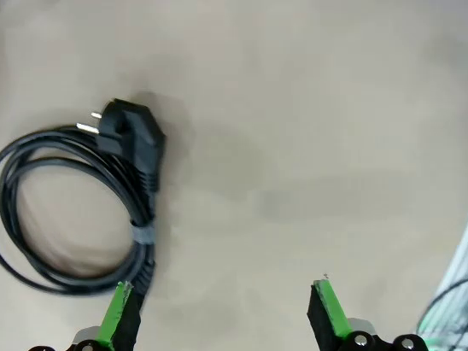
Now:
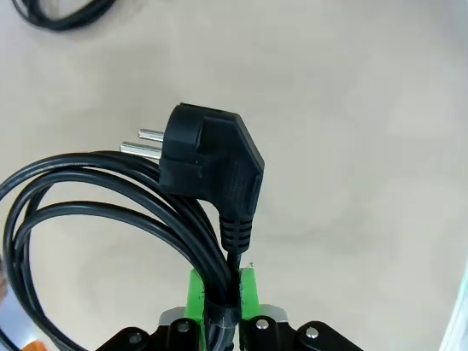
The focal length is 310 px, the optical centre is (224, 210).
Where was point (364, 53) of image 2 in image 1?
[377, 99]
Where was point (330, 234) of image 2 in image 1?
[282, 285]
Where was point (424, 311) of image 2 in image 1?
out of view
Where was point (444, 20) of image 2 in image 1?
out of view
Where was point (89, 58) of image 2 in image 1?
[37, 30]
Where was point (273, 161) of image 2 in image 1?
[237, 202]
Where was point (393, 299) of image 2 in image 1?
hidden
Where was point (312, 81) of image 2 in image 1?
[306, 118]
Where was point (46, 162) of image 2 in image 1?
moved
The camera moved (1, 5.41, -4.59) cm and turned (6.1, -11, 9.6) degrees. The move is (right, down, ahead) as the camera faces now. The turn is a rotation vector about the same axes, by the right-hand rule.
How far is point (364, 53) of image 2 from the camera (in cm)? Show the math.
Match in image 1: (377, 99)
Lens distortion: too large to triangulate
Depth ~ 21.7 cm
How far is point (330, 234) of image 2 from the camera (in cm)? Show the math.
Match in image 1: (282, 285)
Lens distortion: small
Without the rotation = (282, 285) rotated by (-6.1, 11, -9.6) degrees = (366, 310)
Shift in y = 310 - 234 = 76 px
Pixels from centre = 310 - 210 = 100 px
Depth = (focal length * move down - pixels from centre * move ahead) / shift = (310 * 5.41 - 100 * (-4.59)) / 76 = (1677.1 - (-459)) / 76 = 2136.1 / 76 = 28.1 cm
